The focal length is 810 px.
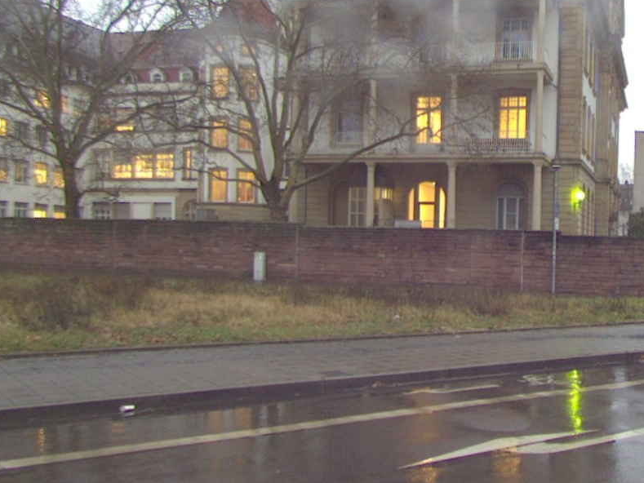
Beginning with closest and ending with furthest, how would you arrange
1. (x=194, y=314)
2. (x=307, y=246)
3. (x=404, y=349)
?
(x=404, y=349), (x=194, y=314), (x=307, y=246)

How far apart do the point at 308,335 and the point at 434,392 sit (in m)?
4.05

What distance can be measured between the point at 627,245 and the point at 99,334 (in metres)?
22.2

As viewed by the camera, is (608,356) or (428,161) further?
(428,161)

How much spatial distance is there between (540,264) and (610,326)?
44.1 ft

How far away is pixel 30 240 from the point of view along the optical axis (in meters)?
40.2

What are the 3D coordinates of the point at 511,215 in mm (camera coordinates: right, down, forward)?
(10303, -1364, 43086)

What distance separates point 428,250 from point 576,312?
41.9ft

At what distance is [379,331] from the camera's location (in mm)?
13994

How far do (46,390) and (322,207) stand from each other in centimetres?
3841

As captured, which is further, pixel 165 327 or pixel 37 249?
pixel 37 249

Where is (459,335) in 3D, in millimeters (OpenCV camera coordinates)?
(2485, 1624, 14324)

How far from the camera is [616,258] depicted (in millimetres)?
29194

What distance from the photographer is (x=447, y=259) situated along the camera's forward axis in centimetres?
3083

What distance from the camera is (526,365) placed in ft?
38.4

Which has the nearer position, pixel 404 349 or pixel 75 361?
pixel 75 361

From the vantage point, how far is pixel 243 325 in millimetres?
13817

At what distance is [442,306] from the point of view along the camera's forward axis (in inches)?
699

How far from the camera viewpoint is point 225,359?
11.0m

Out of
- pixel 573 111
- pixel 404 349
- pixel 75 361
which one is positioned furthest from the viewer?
pixel 573 111

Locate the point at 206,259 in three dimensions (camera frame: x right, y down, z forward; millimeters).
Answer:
(-4689, 713, 35240)

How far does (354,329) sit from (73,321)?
4.42 m

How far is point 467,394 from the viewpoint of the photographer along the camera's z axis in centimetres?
928
